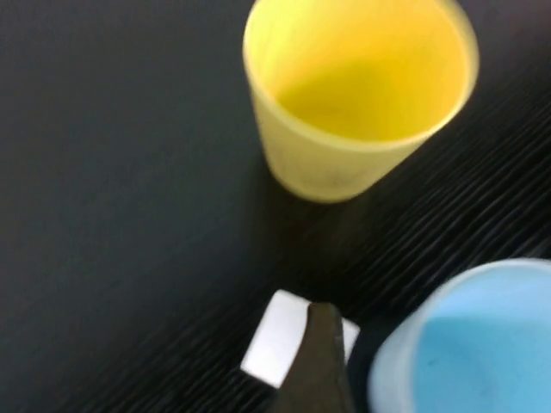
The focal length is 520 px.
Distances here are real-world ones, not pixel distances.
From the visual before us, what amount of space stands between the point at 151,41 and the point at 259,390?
7.75 inches

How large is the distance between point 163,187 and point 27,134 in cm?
7.6

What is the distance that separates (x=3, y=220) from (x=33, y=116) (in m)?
0.059

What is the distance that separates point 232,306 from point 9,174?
0.129 meters

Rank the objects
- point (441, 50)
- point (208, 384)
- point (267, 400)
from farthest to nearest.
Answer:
point (267, 400) > point (441, 50) > point (208, 384)

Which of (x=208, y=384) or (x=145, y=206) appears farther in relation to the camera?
(x=145, y=206)

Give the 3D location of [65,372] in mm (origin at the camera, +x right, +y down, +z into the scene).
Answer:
(-90, 68, 223)

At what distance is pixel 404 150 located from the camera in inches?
6.83

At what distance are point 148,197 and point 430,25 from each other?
0.489 feet

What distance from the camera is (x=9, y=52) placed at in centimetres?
29.0

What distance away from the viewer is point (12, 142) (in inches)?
10.51

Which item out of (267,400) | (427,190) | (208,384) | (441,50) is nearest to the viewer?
(208,384)

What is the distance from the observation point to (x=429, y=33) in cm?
18.8

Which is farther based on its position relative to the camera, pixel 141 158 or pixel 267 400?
pixel 141 158

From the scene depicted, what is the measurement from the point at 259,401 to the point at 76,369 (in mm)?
79

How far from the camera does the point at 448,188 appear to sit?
26.2 centimetres

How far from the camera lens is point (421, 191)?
0.858ft

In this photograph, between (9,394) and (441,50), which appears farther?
(9,394)

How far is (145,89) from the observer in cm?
28.2

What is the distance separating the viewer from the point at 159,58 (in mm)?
291

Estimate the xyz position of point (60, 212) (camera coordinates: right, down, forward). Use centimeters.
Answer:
(-10.4, 0.0, 25.2)

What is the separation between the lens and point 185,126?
274 millimetres

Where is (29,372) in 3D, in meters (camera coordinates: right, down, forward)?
(-0.104, 0.068, 0.222)
